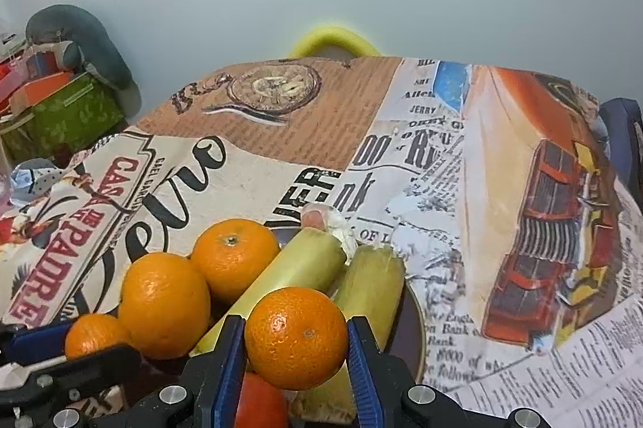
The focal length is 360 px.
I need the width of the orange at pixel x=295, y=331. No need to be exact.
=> About 3 centimeters
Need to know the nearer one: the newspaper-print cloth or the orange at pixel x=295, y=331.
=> The orange
